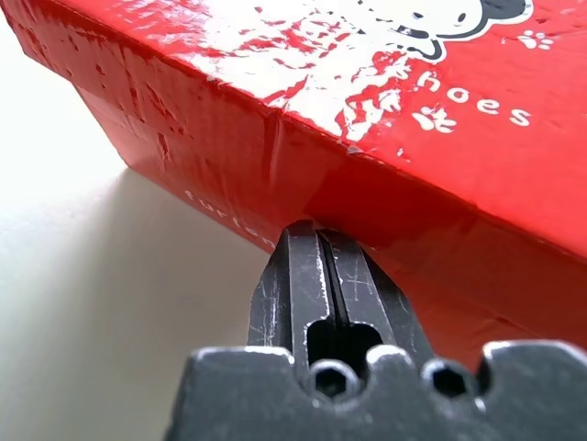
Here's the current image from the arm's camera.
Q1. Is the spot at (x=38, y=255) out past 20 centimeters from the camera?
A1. no

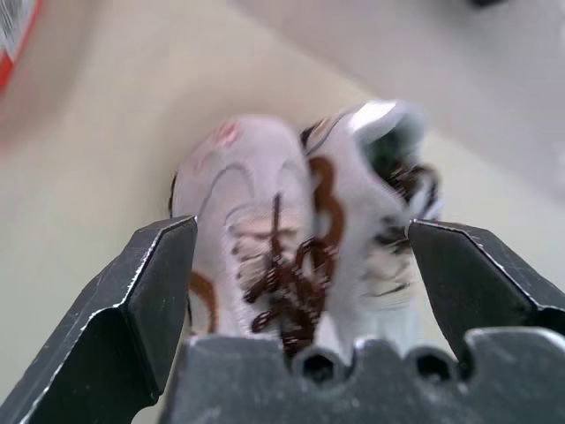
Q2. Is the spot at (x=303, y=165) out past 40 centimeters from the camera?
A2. no

